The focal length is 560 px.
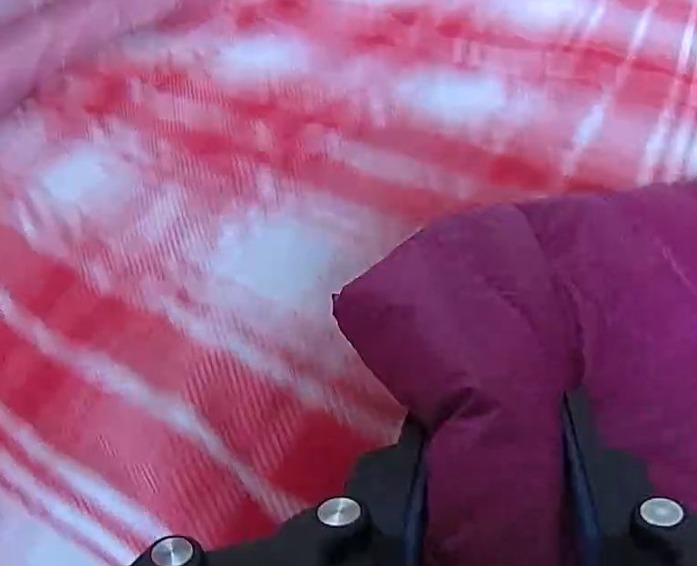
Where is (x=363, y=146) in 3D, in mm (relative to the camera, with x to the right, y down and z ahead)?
(7, -78, 316)

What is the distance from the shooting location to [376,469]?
9.4cm

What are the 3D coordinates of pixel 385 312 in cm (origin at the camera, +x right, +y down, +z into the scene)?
(0.8, 0.7, 12.5)

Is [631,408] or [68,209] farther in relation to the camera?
[68,209]

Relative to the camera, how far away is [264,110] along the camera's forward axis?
0.36 metres

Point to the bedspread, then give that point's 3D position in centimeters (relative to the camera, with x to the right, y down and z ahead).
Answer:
[126,273], at (-11.3, -0.4, 26.9)

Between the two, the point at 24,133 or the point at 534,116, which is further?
the point at 24,133

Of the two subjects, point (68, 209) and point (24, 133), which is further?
point (24, 133)

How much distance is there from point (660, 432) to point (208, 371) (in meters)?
0.17

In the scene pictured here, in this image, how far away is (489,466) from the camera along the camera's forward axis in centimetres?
9.4

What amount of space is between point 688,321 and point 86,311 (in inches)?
10.17

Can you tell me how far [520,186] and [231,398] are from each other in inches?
6.82

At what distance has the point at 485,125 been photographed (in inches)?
12.38

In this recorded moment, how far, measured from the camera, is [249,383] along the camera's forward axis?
0.21 metres

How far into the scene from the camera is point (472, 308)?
0.12 metres

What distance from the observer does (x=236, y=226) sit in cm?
28.2

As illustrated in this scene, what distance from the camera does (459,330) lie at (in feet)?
0.38

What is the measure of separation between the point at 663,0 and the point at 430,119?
1.122ft
